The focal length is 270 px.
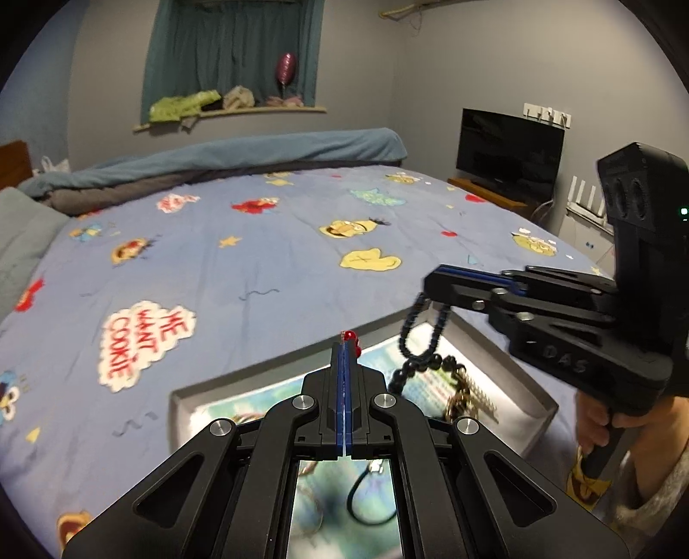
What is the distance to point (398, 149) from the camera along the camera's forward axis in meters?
1.145

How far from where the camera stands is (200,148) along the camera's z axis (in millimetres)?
835

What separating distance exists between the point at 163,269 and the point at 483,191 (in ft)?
5.020

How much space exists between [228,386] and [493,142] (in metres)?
1.714

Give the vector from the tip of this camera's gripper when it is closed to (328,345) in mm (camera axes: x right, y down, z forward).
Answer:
(-15, 23, 116)

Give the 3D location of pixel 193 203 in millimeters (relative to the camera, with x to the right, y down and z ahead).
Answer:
(-445, -239, 667)

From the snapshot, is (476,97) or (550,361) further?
(476,97)

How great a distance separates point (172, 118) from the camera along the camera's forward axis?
1.354 meters

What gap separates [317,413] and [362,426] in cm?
1.5

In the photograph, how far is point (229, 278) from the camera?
378 millimetres

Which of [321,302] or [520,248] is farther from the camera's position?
[520,248]

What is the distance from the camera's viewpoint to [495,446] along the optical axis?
0.053 m

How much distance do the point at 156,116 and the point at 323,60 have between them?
56.40 inches

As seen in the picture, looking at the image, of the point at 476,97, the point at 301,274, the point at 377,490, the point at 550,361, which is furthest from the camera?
the point at 476,97

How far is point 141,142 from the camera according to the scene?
135.6 cm

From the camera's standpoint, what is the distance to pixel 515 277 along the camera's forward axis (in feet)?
0.445

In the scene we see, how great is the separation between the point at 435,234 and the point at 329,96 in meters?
2.068

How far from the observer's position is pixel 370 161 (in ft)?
3.678

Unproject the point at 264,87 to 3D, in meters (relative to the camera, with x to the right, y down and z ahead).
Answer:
(-0.812, -1.992, 2.052)

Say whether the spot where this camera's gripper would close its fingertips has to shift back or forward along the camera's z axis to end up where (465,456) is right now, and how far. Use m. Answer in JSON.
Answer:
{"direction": "back", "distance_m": 0.078}

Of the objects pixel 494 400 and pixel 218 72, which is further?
pixel 218 72

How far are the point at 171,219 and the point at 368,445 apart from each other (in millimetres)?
707

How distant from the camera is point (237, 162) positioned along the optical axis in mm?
905

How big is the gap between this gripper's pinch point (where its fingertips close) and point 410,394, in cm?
13.2

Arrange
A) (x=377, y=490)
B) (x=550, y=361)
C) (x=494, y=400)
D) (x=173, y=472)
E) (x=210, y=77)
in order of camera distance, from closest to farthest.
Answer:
(x=173, y=472) → (x=550, y=361) → (x=377, y=490) → (x=494, y=400) → (x=210, y=77)

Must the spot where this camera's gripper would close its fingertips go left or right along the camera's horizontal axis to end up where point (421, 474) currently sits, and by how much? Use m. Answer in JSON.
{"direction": "right", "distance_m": 0.018}

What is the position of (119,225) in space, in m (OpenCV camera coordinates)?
(-0.627, -0.164, 0.528)
